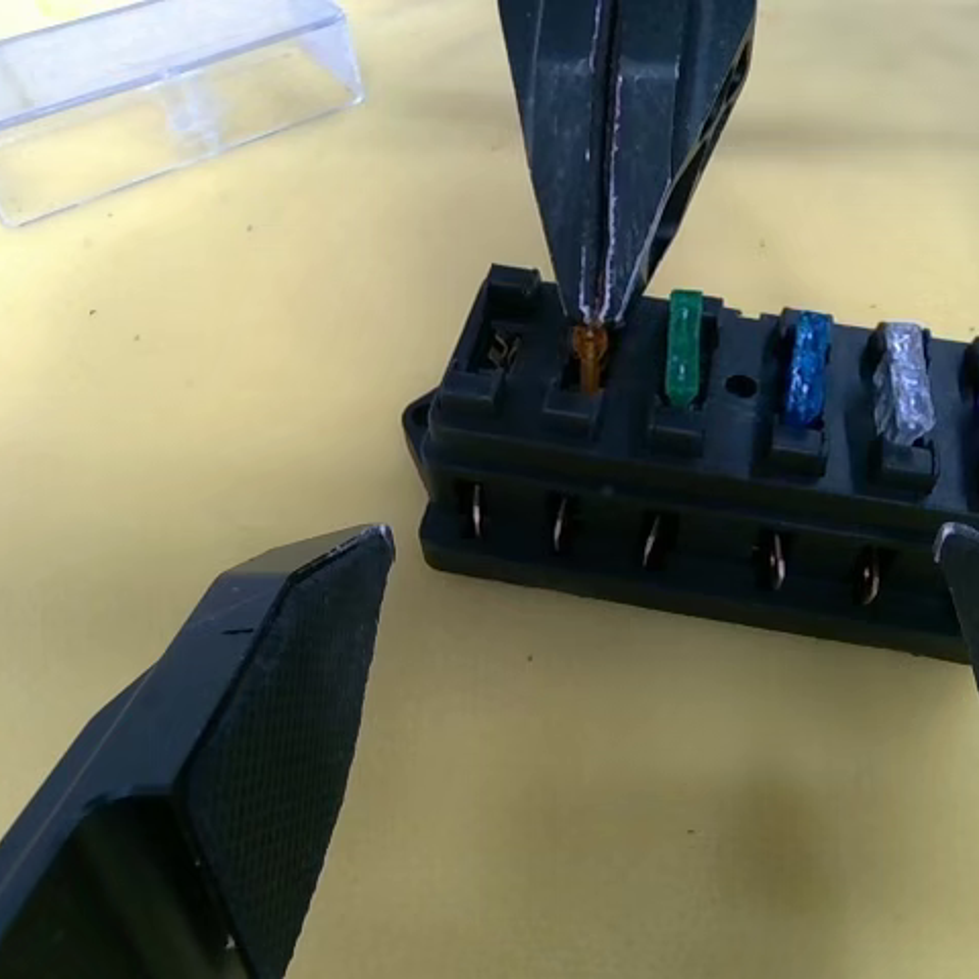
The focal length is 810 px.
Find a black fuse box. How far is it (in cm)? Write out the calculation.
Pixel: (718, 510)
Opposite edges: (708, 617), (759, 318)
Span in the image = √((759 - 708)² + (617 - 318)²) = 303 px
Actual span ≈ 4.8 cm
Depth = focal length · actual span / span in the image = 810 · 4.8 / 303 = 12.8 cm
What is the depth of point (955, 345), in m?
0.128
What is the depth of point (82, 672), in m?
0.122
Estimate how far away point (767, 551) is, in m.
0.123
